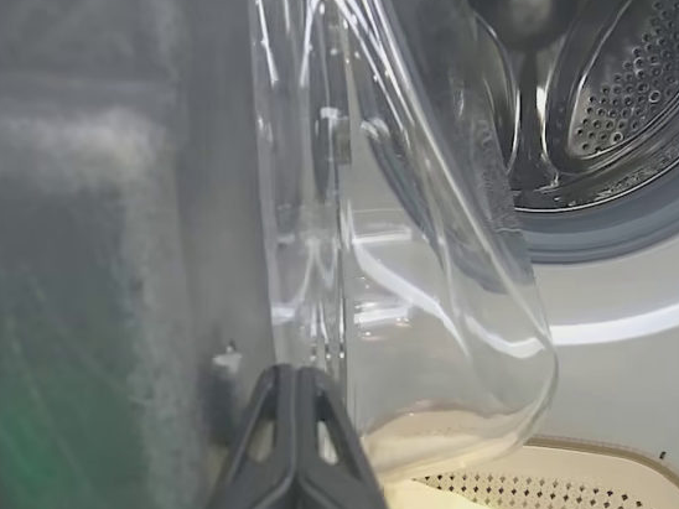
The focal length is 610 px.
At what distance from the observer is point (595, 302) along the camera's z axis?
0.552 meters

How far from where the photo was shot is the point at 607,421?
59.0 centimetres

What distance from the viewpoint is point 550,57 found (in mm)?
790

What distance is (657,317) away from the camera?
0.542 m

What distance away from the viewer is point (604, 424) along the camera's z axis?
0.592 m

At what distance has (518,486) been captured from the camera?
56.9 centimetres

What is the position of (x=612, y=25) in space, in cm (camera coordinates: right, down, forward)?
(30.8, -25.8, 74.0)

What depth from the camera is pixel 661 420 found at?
0.582 metres

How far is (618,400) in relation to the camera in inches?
22.69

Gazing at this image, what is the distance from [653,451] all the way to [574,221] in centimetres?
25.6

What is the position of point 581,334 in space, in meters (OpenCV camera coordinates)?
(0.215, 0.074, 0.554)

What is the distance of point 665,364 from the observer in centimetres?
55.3

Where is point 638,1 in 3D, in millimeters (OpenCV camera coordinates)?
(330, -278, 725)
